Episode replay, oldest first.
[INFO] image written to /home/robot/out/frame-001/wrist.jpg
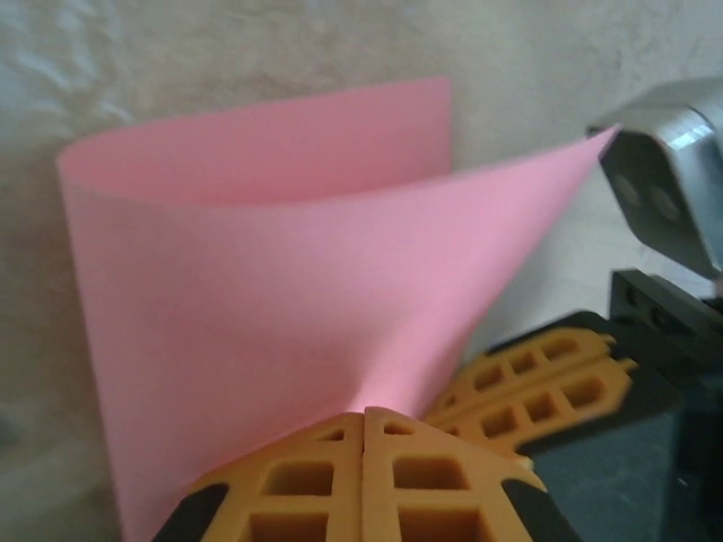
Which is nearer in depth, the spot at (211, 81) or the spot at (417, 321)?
the spot at (211, 81)
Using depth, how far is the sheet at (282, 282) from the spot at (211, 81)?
3.6cm
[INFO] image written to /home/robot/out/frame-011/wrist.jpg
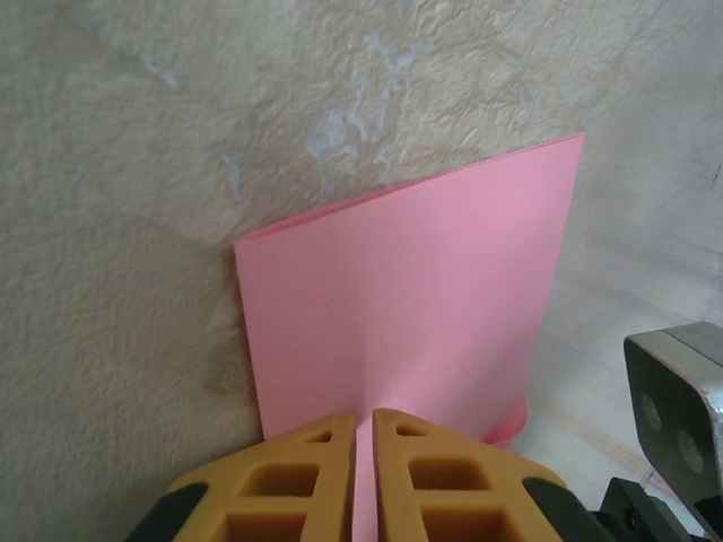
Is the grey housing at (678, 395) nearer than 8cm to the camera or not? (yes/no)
no
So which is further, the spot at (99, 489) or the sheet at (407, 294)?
the sheet at (407, 294)
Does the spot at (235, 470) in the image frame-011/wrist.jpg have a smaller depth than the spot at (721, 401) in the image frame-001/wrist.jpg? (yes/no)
yes
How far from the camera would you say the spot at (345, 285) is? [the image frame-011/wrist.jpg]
7.7cm
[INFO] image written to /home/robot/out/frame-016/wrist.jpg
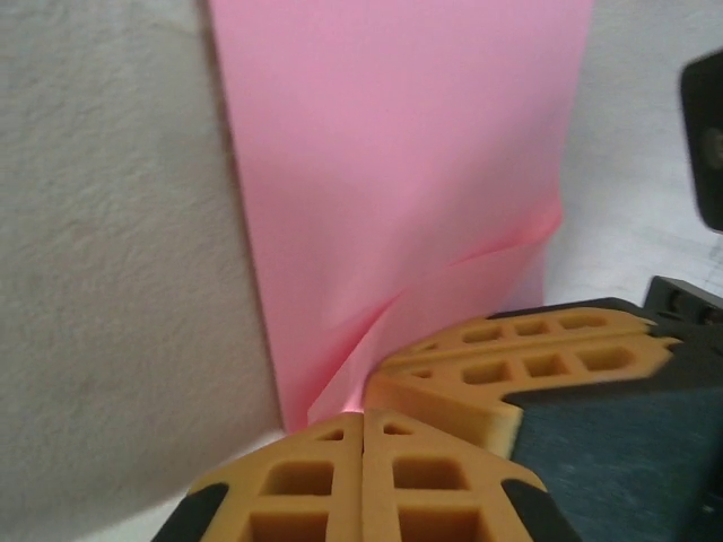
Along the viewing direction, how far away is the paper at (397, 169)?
8.7cm
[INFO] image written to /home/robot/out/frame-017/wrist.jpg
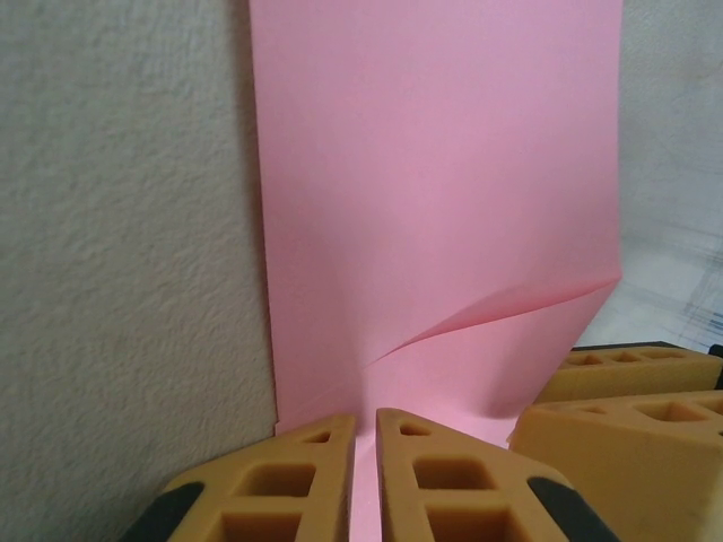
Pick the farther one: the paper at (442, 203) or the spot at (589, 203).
the spot at (589, 203)
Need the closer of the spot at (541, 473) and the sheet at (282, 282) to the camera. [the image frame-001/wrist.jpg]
the sheet at (282, 282)
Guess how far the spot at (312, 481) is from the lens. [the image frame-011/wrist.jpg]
7.0cm
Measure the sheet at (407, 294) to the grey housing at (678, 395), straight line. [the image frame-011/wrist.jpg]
7.7cm
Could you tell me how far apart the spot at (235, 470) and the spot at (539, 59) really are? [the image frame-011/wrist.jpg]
9.5cm
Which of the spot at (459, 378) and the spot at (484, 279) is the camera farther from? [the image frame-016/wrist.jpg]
the spot at (484, 279)
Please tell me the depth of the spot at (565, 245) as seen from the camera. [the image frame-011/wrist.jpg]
13.2cm
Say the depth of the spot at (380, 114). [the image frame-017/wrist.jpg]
6.9cm
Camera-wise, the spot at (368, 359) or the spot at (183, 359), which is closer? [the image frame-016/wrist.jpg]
the spot at (183, 359)
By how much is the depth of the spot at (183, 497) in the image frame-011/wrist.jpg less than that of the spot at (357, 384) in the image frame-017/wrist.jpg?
2.8cm
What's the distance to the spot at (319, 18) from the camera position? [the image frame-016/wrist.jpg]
6.4cm
